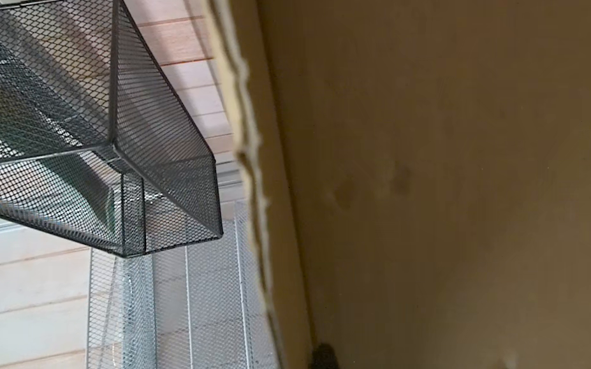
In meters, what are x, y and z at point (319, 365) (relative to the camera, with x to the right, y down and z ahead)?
(0.005, 0.033, 0.089)

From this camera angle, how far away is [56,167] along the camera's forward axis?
0.375 metres

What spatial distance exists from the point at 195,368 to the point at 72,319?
8.21 inches

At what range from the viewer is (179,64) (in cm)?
46.1

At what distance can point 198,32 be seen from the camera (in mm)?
417

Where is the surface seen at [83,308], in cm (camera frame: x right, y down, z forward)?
(-32.6, 17.4, 69.6)

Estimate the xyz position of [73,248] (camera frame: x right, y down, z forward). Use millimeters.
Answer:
(-356, 91, 715)

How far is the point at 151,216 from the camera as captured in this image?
0.583m

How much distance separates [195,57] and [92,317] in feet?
1.447

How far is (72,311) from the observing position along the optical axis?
2.280 feet

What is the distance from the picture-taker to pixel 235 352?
0.658 m

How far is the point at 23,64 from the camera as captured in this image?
0.303 meters

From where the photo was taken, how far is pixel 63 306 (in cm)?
69.6

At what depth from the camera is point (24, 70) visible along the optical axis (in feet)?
1.003
